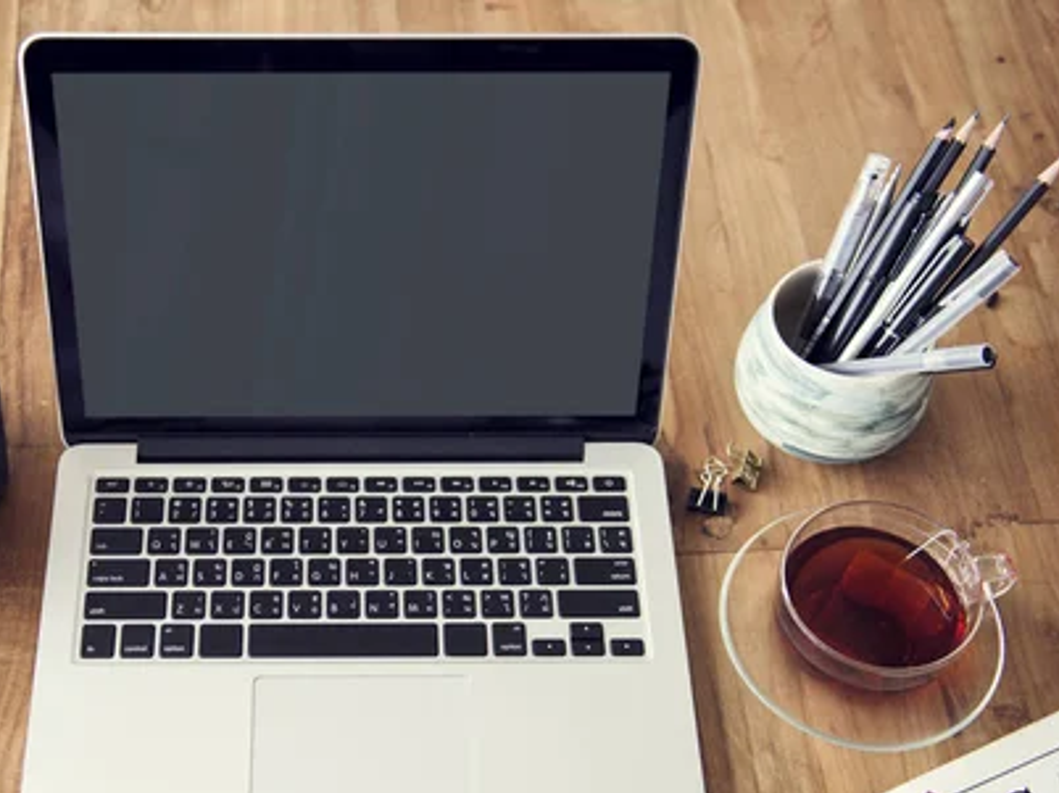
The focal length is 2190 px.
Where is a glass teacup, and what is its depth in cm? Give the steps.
Position in the image: (883, 594)
Edges: (781, 591), (1015, 583)
Apparent size = sqrt((1015 - 781)^2 + (591 - 583)^2) = 234 px
Actual size ≈ 11.4 cm
Distance = focal length * actual size / apparent size = 2190 * 11.4 / 234 = 106.7 cm
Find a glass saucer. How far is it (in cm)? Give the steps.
Position in the image: (836, 696)
Edges: (720, 609), (970, 723)
Apparent size = sqrt((970 - 720)^2 + (723 - 609)^2) = 275 px
Actual size ≈ 13.3 cm
Distance = focal length * actual size / apparent size = 2190 * 13.3 / 275 = 105.9 cm
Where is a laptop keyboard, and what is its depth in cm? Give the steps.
Position in the image: (359, 565)
Edges: (90, 570), (633, 565)
Apparent size = sqrt((633 - 90)^2 + (570 - 565)^2) = 543 px
Actual size ≈ 26.2 cm
Distance = focal length * actual size / apparent size = 2190 * 26.2 / 543 = 105.7 cm
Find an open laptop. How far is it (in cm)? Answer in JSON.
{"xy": [359, 441], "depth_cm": 108.5}
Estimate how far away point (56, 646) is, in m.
1.04
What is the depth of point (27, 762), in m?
1.01
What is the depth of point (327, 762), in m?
1.02
